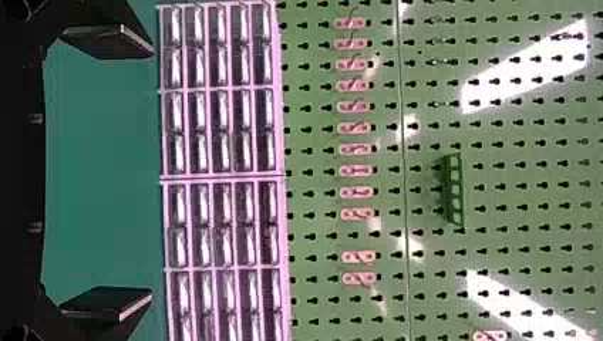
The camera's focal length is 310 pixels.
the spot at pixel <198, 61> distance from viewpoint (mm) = 565
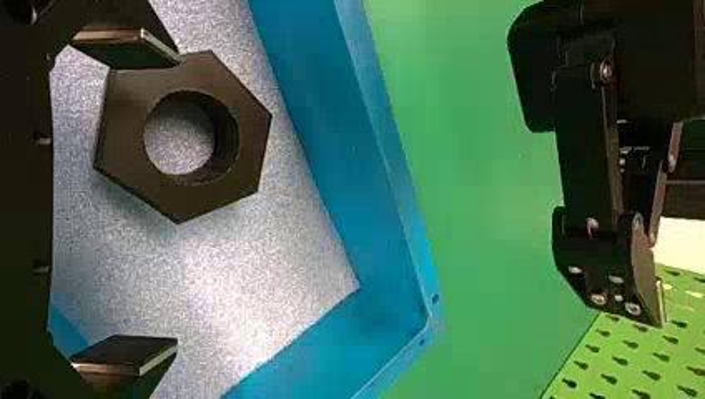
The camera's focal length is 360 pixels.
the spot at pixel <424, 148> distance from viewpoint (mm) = 399
